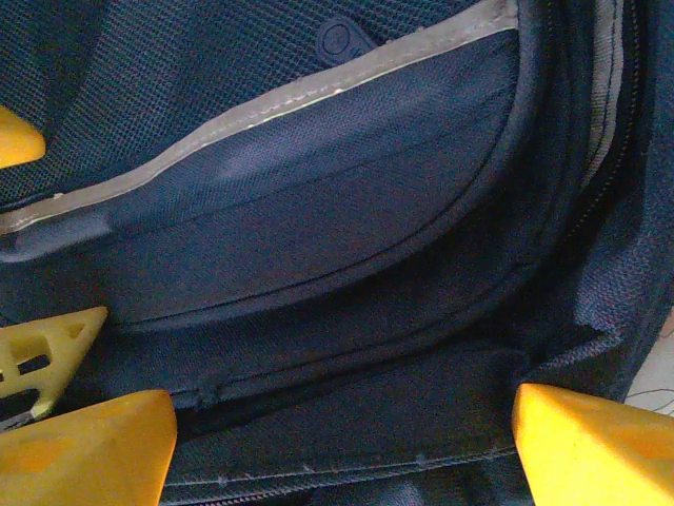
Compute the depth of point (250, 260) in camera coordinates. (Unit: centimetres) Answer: Around 12.6 centimetres
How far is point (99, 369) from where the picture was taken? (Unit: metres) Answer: Around 0.143 metres
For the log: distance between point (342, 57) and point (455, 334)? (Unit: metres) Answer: Around 0.081 metres
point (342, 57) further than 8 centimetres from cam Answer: Yes
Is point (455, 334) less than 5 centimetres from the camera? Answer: No
